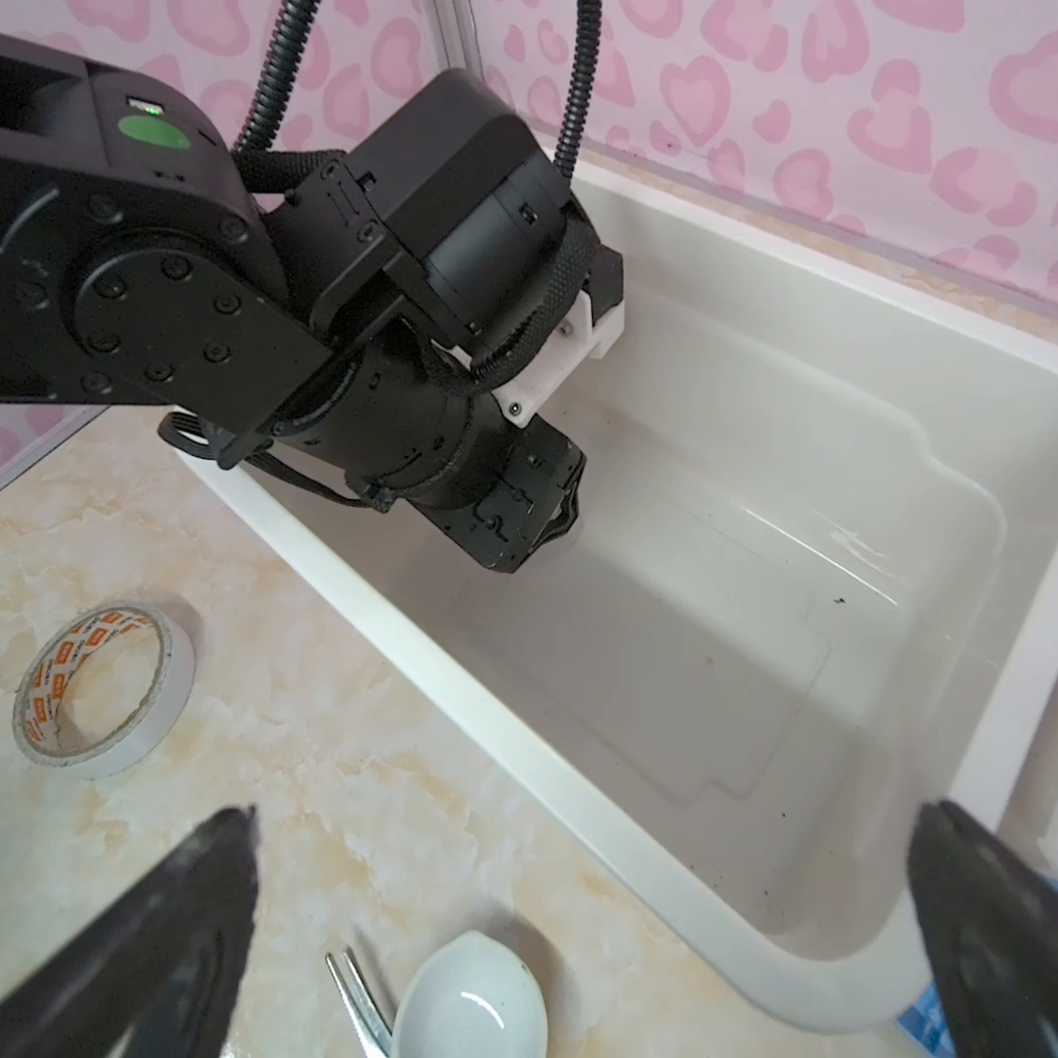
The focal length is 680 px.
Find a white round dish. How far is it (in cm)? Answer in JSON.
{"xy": [469, 1010], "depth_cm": 29.4}
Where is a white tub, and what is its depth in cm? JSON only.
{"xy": [777, 649], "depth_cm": 37.6}
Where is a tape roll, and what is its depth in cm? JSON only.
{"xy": [107, 620], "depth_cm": 41.6}
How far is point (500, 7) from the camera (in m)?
0.687
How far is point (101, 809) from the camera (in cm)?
36.9
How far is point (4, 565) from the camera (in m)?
0.466
